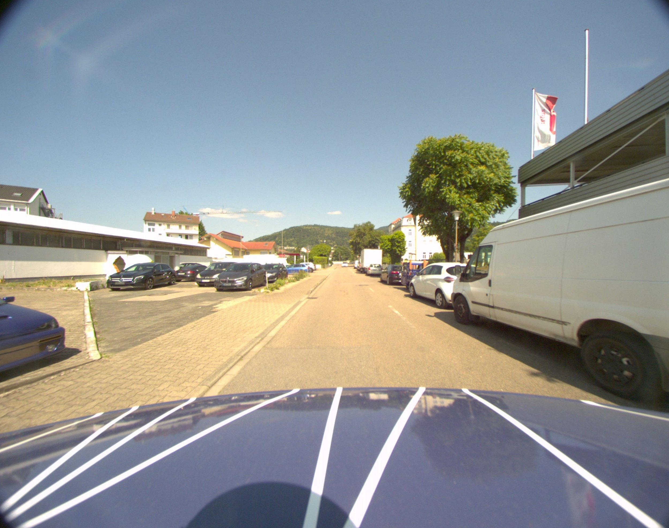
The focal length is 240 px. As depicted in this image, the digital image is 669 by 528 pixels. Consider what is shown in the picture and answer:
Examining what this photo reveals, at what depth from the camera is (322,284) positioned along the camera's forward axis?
19070mm

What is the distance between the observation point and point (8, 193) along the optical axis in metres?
54.6

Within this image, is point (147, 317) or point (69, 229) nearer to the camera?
point (147, 317)

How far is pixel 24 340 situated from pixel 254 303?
21.6ft

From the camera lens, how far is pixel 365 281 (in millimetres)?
20620

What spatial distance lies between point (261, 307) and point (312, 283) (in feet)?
31.9

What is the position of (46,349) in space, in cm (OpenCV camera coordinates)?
(-395, 117, 344)

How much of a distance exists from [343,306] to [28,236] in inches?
762

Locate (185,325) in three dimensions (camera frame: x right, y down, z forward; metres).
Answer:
(-3.89, 1.60, 6.47)

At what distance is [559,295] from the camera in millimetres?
3269

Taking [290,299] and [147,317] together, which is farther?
[290,299]

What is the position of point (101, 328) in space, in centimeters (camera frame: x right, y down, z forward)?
(-602, 167, 645)

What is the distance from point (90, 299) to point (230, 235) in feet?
181

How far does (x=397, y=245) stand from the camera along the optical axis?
32.4m

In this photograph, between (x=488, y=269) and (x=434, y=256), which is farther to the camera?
(x=434, y=256)

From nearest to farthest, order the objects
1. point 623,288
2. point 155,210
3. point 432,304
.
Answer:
1. point 623,288
2. point 432,304
3. point 155,210

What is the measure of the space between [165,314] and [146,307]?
2.07 meters

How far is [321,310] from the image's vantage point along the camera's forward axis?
28.6ft

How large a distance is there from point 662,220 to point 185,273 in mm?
22256

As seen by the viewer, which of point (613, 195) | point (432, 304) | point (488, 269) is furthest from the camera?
point (613, 195)

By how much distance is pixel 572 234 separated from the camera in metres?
3.23

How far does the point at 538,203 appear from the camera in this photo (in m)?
16.3

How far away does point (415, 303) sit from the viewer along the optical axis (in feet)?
32.7
